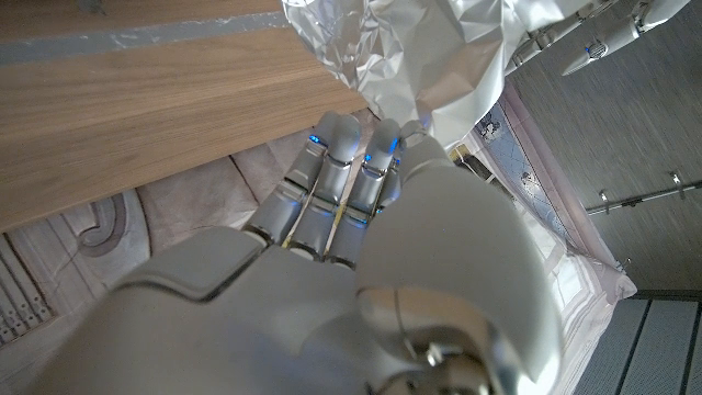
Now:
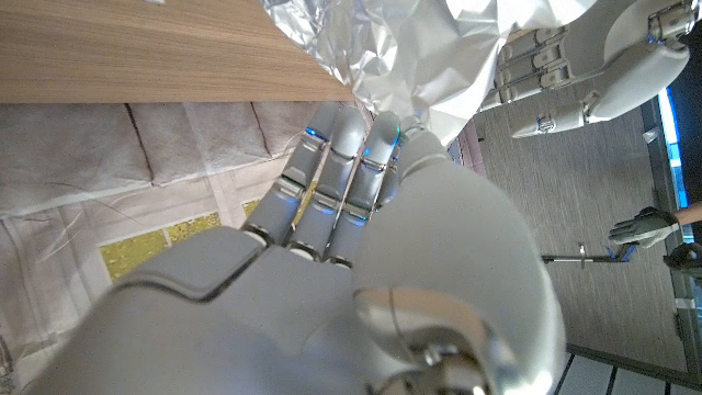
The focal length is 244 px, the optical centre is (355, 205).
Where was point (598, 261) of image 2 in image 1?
[700, 187]
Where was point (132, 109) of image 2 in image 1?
[234, 158]
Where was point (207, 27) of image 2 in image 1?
[289, 72]
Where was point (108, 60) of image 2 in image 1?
[225, 122]
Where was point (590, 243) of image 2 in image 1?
[685, 168]
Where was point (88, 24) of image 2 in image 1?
[219, 98]
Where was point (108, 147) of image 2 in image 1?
[226, 191]
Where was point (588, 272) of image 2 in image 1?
[691, 201]
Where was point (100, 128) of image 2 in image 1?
[218, 179]
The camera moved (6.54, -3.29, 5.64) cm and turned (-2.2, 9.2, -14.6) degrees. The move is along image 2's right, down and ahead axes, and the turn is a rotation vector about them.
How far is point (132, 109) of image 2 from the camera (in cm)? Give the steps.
In image 1: (234, 158)
Lens distortion: small
Corrected for the turn = (234, 158) rotated by (2.2, -9.2, 14.6) degrees = (199, 106)
Shift in x = 199 - 132 = 67 px
Pixels from centre = 199 - 355 = -156 px
Depth = (focal length * move right - pixels from centre * move ahead) / shift = (244 * 6.54 - (-156) * 5.64) / 67 = (1595.76 - (-879.84)) / 67 = 2475.6 / 67 = 36.9 cm
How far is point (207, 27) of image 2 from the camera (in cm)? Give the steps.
In image 1: (289, 72)
Lens distortion: small, but non-square pixels can throw off triangulation
Depth by eye ≈ 27.5 cm
